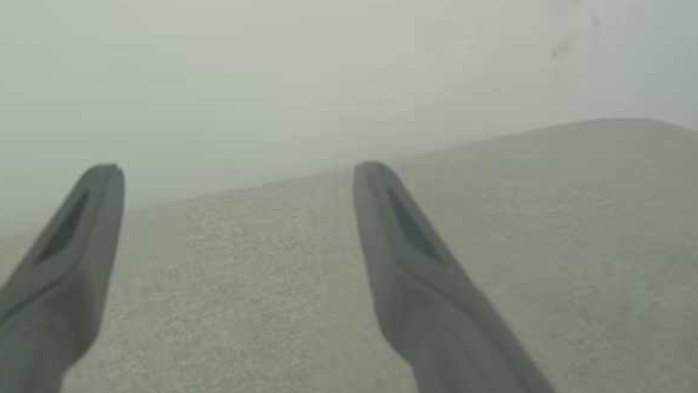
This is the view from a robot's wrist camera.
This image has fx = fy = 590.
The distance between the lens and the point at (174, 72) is 20.8 inches.
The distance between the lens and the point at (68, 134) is 19.8 inches.
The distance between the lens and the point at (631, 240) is 16.1 inches.
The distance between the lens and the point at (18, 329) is 2.6 inches.
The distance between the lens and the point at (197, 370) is 10.7 inches.
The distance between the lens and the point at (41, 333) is 2.7 inches.
